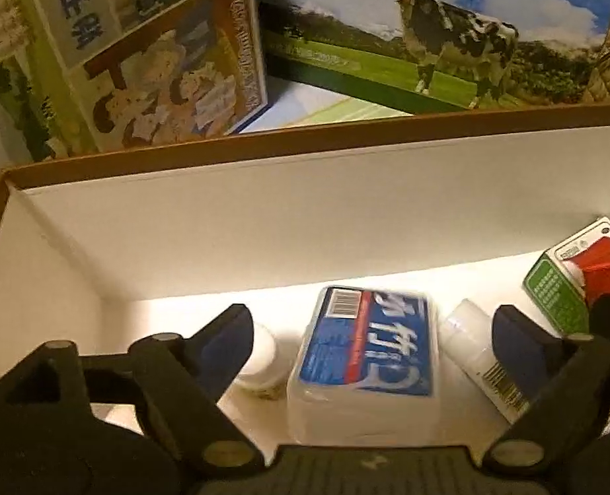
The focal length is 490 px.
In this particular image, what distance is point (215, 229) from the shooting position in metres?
0.217

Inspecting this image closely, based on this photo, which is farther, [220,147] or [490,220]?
[490,220]

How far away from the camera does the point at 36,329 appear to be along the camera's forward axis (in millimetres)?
193

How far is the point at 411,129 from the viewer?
0.573ft

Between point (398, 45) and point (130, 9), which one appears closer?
point (130, 9)

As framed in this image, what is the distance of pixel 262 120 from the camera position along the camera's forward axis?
34.5 centimetres

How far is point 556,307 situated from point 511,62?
14.6 cm

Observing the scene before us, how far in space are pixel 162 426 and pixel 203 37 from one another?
238 millimetres

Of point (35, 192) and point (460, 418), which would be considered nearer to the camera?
point (35, 192)

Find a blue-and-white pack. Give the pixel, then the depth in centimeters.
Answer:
[367,362], 13.5 centimeters

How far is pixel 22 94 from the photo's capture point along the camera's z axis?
0.630 ft

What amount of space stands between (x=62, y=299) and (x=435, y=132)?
0.187 m

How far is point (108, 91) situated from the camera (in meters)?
0.231

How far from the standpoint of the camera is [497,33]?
248 mm

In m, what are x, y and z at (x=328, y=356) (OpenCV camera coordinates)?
(0.006, 0.031, 0.138)

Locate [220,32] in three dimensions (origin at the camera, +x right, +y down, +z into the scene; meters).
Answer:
(-0.052, -0.123, 0.265)

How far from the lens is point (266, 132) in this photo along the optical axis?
175 millimetres
